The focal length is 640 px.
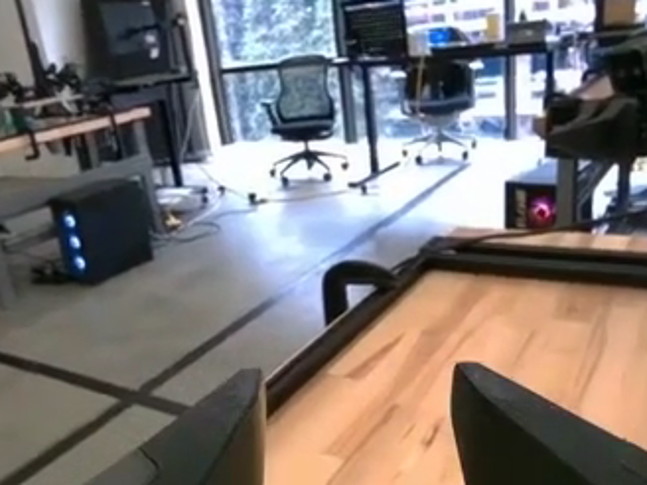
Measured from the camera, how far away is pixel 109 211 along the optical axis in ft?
11.29

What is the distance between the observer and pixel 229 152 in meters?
6.03

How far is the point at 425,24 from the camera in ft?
16.02

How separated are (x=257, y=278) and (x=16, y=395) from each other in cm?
130.0

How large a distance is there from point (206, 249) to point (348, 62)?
74.10 inches

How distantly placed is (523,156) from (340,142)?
1.52 meters

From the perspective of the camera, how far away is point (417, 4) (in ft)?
16.67

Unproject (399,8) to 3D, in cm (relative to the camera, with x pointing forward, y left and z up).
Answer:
(462.9, -52.8, 164.0)

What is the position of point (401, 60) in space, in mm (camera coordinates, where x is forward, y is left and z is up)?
(4610, -542, 1278)

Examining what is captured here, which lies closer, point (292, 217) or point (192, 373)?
point (192, 373)

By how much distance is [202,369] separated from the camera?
2.41 m

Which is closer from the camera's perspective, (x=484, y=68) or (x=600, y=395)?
(x=600, y=395)

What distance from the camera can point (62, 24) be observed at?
15.367ft

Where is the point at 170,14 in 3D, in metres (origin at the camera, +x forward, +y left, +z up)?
(4.669, 1.110, 1.641)

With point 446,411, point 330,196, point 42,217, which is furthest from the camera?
point 330,196

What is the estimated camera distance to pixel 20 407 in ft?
7.36

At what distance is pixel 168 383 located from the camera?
7.646 feet

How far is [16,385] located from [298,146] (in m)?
3.86

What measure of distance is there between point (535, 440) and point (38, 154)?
362.3 cm

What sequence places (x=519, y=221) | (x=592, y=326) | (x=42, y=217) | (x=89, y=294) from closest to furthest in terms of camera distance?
(x=592, y=326)
(x=519, y=221)
(x=89, y=294)
(x=42, y=217)

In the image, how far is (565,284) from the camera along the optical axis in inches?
31.37

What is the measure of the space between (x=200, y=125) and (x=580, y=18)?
2993 millimetres
